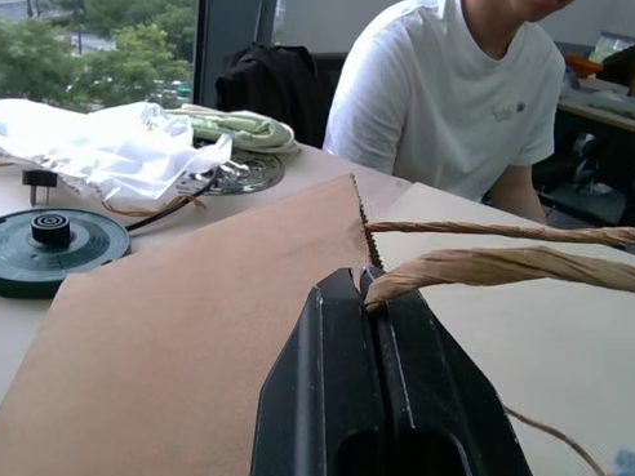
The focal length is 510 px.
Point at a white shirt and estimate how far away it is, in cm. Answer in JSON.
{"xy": [460, 78], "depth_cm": 83.3}
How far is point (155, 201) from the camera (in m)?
0.510
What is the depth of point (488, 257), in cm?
7.6
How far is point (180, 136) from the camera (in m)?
0.589
